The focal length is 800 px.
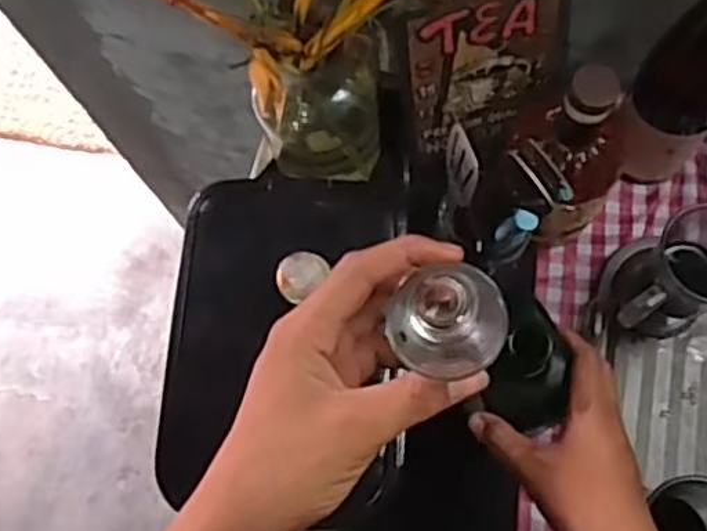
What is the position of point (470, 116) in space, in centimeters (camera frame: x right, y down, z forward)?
(10.4, -13.3, 69.8)

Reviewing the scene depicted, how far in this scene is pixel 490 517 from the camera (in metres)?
0.72

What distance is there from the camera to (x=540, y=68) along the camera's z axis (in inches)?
26.08

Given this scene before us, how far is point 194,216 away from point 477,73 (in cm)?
29.1

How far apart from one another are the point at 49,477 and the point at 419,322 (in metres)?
1.16

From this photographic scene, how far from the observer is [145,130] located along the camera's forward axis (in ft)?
3.29

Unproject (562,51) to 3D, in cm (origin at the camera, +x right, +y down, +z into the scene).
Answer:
(19.0, -19.4, 70.4)

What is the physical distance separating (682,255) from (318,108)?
0.32 m

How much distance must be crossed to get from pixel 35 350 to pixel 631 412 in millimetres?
1077

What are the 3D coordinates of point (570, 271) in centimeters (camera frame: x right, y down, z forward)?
(19.4, 0.5, 70.8)

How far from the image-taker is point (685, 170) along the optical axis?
0.72 metres

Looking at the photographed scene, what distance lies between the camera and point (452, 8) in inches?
23.18

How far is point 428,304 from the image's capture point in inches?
14.76

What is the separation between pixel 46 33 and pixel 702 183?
66.4 centimetres

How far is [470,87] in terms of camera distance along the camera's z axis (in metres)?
0.67

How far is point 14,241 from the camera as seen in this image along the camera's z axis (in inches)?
59.07

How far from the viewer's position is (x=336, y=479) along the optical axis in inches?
12.95
